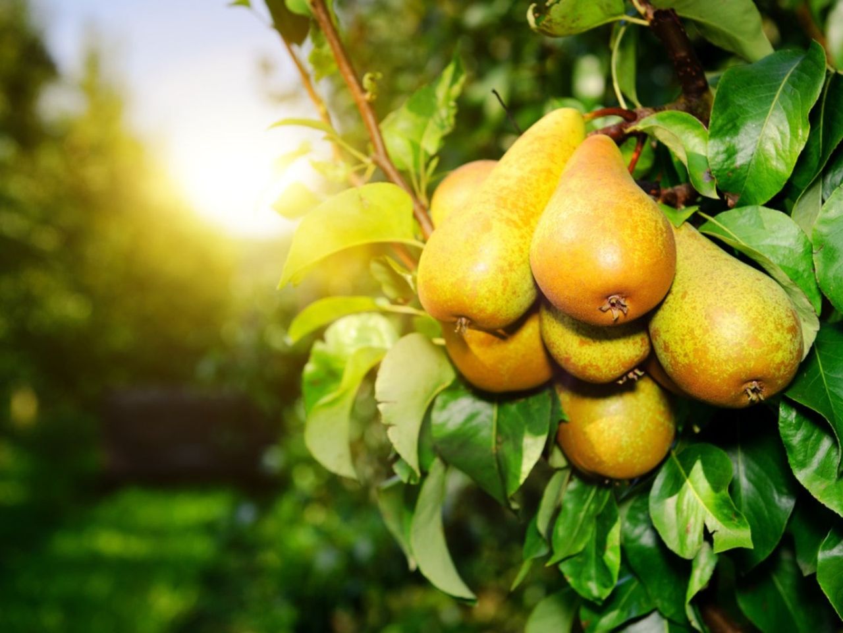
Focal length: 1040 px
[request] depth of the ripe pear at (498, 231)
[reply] I'd say 47.5cm.
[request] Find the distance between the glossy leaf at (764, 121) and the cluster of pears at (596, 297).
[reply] Straight line: 11.8cm.
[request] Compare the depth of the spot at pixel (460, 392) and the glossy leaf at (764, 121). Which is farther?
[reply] The spot at pixel (460, 392) sits farther back.
